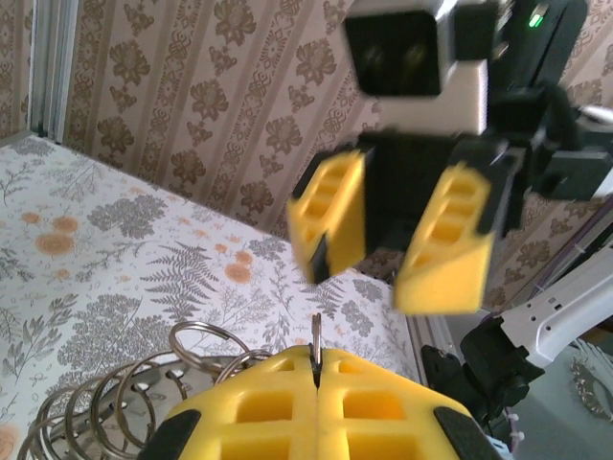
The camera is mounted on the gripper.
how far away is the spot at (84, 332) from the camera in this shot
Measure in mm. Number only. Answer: 388
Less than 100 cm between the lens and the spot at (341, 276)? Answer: yes
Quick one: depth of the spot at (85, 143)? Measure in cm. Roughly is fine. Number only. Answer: 70
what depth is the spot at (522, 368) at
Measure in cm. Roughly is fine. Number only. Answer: 44
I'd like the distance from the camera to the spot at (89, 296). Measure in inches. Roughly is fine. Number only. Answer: 17
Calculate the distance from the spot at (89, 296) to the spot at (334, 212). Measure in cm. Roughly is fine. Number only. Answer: 38
